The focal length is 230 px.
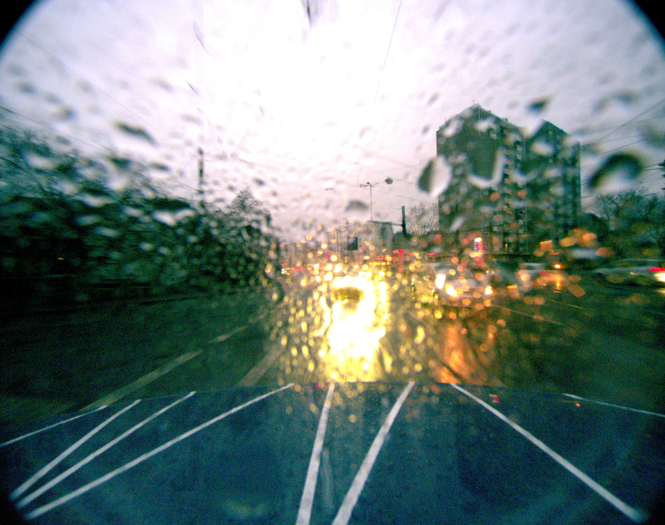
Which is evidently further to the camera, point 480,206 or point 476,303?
point 480,206

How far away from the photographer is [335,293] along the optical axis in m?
13.4

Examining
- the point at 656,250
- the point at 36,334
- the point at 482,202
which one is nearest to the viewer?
the point at 36,334

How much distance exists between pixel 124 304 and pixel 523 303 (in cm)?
1828

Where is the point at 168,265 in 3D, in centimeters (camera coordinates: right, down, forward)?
(-1746, 10, 2467)

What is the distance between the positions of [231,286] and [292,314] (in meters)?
11.7

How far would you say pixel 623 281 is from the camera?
572 inches

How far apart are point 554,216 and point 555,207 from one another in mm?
2910

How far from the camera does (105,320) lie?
8.24 m

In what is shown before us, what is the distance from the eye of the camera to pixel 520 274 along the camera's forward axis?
15788 mm

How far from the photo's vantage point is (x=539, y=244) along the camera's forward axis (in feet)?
231

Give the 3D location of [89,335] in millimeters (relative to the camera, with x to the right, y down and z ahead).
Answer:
(-6520, 1883, 6241)

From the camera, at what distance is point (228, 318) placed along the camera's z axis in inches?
313

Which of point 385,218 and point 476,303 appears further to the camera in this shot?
point 385,218

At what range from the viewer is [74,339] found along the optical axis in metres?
5.98

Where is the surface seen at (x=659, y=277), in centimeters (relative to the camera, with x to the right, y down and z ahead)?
(1775, 68, 1272)

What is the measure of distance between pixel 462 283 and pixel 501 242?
71.5m

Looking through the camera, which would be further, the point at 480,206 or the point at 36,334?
the point at 480,206

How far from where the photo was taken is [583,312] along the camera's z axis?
757 centimetres

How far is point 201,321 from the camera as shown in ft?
24.8

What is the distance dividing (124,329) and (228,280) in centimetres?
1152

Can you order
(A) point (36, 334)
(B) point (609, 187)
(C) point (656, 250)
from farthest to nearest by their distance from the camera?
1. (B) point (609, 187)
2. (C) point (656, 250)
3. (A) point (36, 334)

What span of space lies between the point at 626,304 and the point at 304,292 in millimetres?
14439
